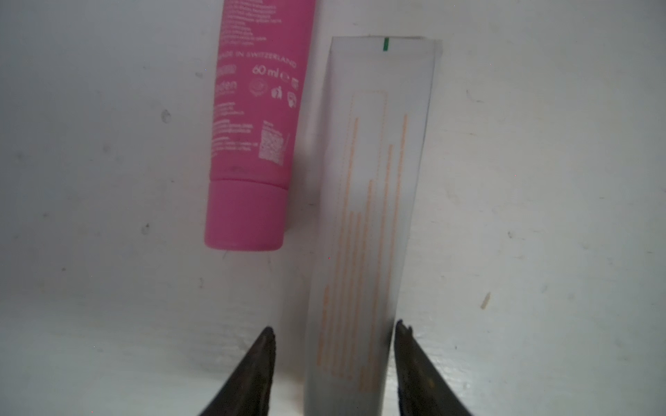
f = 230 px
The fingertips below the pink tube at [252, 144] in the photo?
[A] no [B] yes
B
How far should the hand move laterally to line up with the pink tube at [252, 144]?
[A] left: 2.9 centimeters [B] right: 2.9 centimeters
A
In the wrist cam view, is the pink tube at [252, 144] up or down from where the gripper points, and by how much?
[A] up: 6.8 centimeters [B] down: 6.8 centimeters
A
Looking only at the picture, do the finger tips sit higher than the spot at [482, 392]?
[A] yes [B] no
A
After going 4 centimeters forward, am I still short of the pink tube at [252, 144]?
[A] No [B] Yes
A
